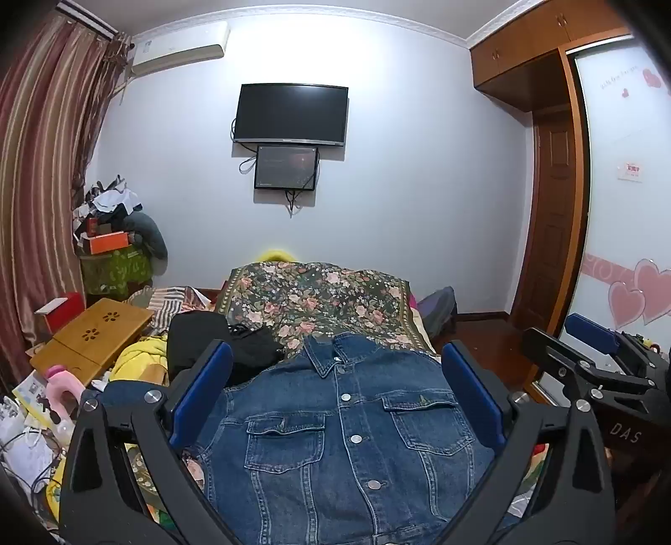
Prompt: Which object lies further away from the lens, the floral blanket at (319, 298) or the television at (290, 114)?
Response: Probably the television.

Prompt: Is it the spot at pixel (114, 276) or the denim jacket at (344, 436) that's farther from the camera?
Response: Probably the spot at pixel (114, 276).

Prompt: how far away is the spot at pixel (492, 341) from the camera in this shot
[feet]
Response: 5.6 feet.

